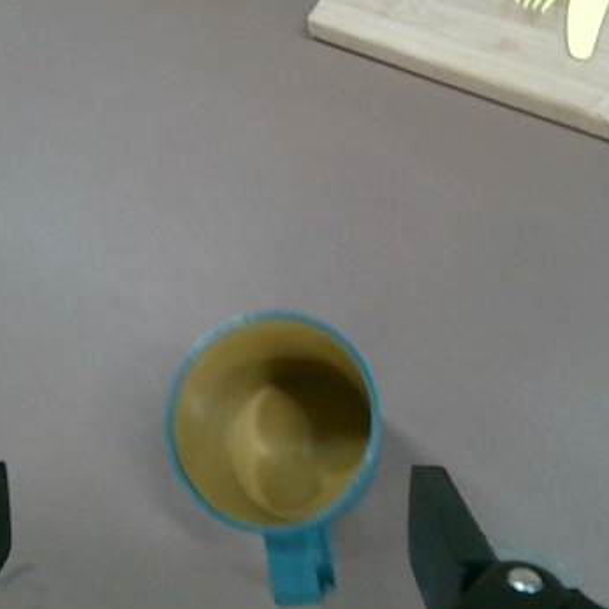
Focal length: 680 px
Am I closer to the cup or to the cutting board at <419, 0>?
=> the cup
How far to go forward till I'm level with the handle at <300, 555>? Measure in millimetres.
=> 77mm
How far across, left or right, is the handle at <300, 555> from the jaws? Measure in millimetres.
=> right 28mm
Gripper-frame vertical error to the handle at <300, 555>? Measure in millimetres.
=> down 56mm
